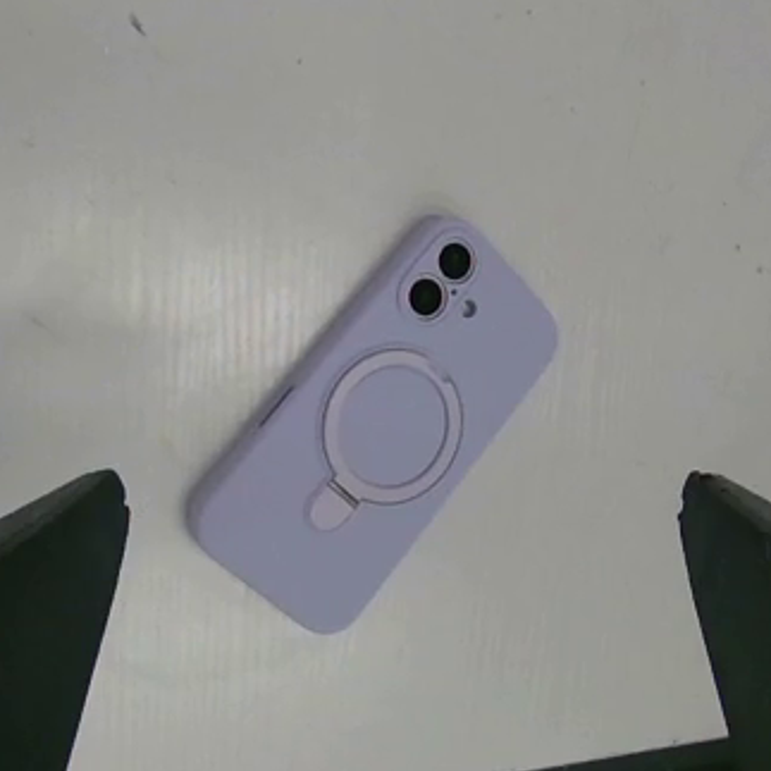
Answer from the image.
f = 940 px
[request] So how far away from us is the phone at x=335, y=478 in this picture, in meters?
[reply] 0.330
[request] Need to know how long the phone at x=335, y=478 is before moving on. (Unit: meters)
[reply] 0.150
